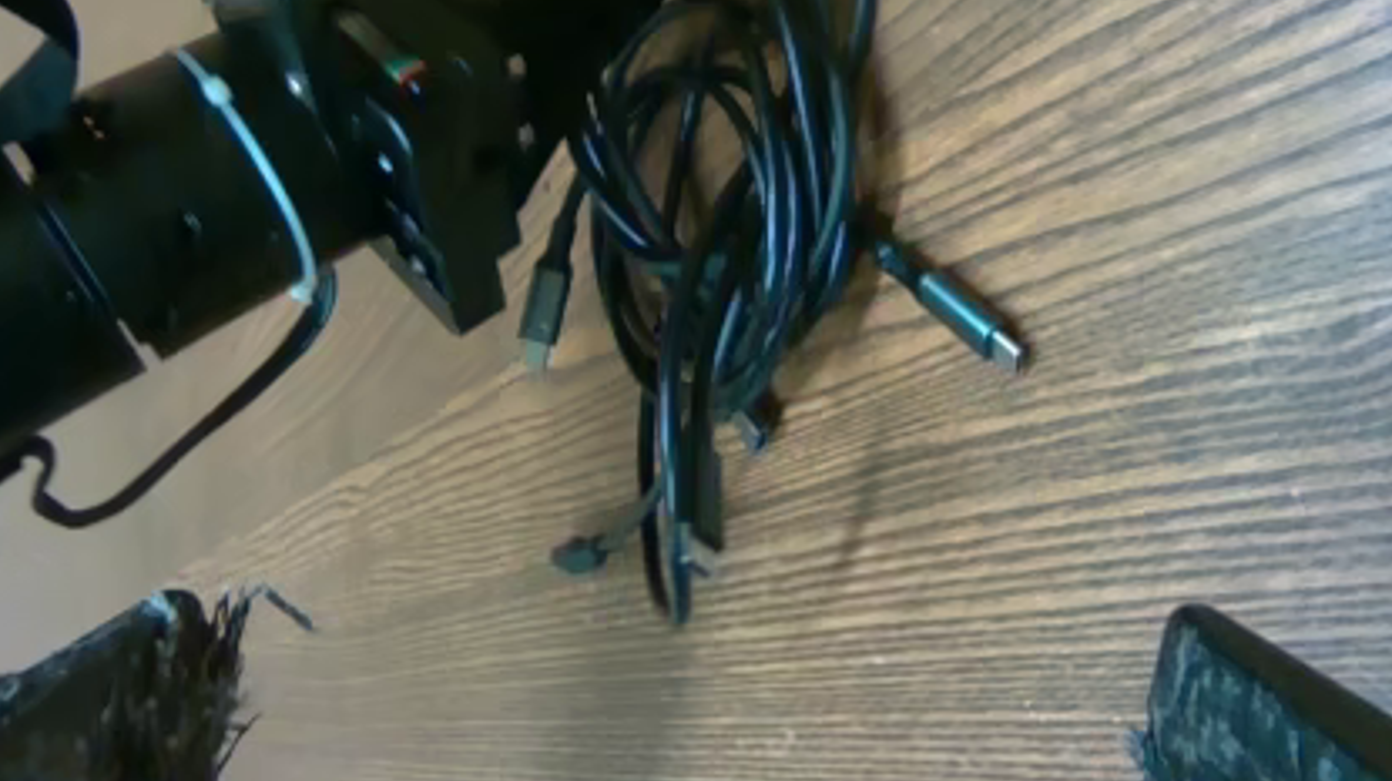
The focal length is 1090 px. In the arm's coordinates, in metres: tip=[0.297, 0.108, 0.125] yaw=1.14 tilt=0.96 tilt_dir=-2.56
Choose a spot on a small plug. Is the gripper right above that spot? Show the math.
Small plug: at (950, 299)
Spot straight below the gripper: (1334, 481)
Error right in the image: about -0.077 m
Error up in the image: about 0.028 m
Image right, in the arm's axes = (cos(yaw), sin(yaw)) = (cos(1.14), sin(1.14)) = (0.418, 0.909)
Image up, in the arm's axes = (-sin(yaw), cos(yaw)) = (-0.909, 0.418)
Move = error right * image right + error up * image up = -0.077 * (0.418, 0.909) + 0.028 * (-0.909, 0.418) = (-0.058, -0.058) m
Target = tip + move = (0.297, 0.108) + (-0.058, -0.058) = (0.239, 0.050) m
Distance to move = sqrt((-0.058)^2 + (-0.058)^2) = 0.082 m
Lined up (within 0.02 m)? 0.082 >= 0.02, so no
